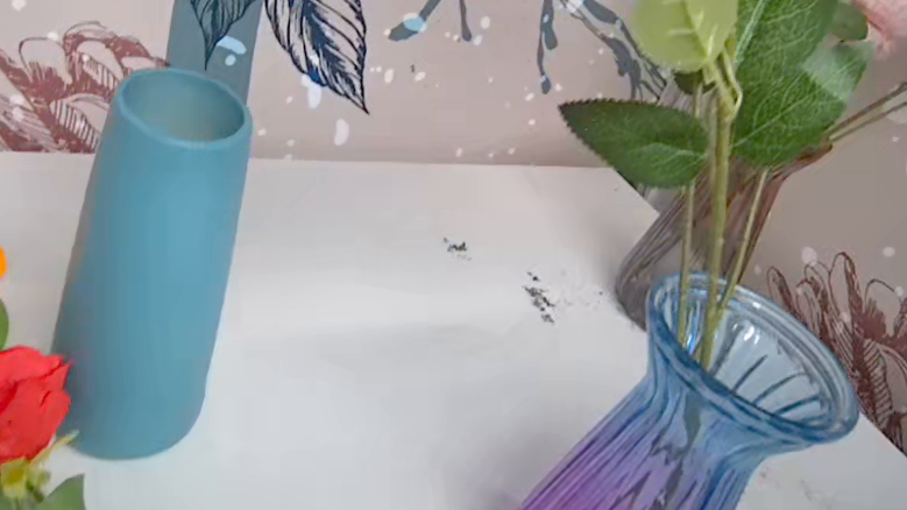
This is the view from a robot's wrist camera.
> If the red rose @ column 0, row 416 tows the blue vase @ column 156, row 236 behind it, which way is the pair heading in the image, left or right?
left
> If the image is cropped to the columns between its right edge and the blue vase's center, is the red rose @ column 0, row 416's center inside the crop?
no
